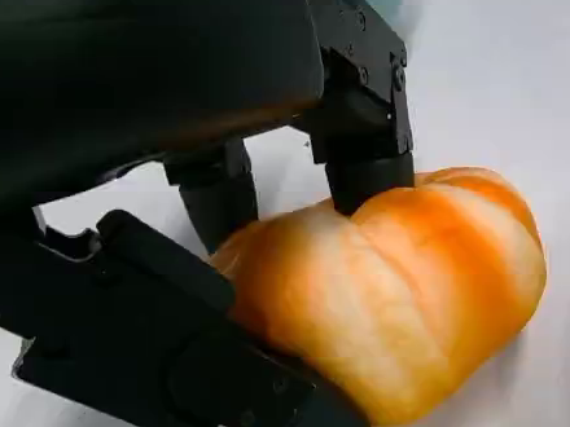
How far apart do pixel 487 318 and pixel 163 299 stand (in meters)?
0.074

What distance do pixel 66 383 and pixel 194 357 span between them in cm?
2.0

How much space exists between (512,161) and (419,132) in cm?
4.1

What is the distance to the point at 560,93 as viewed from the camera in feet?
0.712

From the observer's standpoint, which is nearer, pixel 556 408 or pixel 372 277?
pixel 372 277

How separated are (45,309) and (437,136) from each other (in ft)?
0.586

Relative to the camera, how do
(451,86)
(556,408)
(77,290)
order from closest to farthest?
1. (77,290)
2. (556,408)
3. (451,86)

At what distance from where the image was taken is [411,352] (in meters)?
0.106

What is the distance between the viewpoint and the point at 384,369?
0.344ft

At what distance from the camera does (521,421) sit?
0.478 feet

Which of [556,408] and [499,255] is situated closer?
[499,255]

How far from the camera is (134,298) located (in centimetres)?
8.3

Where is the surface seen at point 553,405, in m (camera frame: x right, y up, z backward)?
(0.082, -0.059, -0.146)

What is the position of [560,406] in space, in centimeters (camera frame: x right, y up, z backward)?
(8.3, -5.9, -14.5)

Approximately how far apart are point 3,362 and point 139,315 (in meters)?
0.149

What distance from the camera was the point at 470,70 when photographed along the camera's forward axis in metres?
0.237

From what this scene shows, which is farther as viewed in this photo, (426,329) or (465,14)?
(465,14)

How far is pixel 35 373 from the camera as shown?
0.079 metres

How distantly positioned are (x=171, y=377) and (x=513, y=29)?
241 millimetres

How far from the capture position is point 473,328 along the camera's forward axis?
0.113 metres

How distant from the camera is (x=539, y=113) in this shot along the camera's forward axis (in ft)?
0.700

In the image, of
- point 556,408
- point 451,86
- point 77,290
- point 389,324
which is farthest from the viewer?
point 451,86

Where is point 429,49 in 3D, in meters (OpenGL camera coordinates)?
(0.072, 0.082, -0.251)
